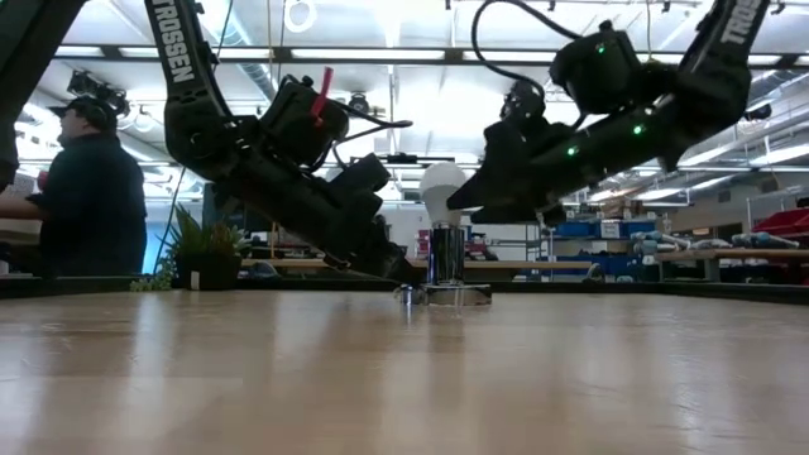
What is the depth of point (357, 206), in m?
0.334
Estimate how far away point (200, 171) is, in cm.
38.8
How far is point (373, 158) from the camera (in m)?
0.416
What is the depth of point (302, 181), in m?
0.402
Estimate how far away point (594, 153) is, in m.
0.391
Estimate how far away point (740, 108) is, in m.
0.364
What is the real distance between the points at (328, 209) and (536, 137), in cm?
22.3
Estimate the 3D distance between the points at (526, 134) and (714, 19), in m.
0.208
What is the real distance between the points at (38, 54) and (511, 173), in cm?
46.8
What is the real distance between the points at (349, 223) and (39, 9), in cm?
36.4
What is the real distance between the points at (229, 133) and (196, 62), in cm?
8.6
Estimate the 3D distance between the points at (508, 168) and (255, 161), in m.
0.235
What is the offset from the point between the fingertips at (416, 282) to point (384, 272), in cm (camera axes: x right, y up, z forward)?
-3.2, 1.2, -1.9
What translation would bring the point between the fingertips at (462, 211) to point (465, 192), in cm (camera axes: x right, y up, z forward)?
-0.3, 1.8, -4.7
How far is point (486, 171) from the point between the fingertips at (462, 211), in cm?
7.4
